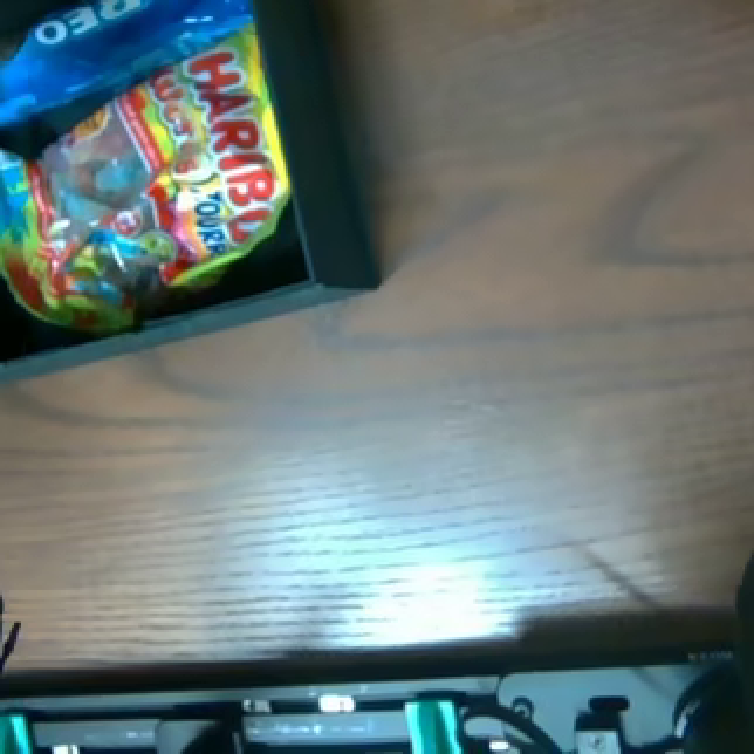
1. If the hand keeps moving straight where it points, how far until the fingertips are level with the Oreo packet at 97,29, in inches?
11.9
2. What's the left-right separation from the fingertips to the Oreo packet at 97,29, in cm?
left 12.3
